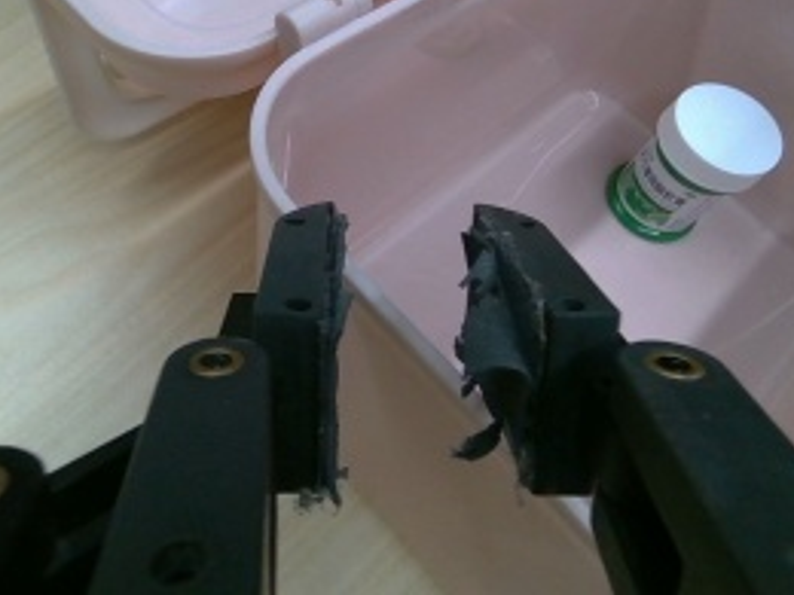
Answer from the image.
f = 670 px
In photo terms, if a rope tied to the bottle near (713, 147) is pulled rightwards, does the bottle near (713, 147) move toward the centre or away from the centre? away from the centre
If I add a logo on one half, which half keeps it off the bottle near (713, 147), left or right? left
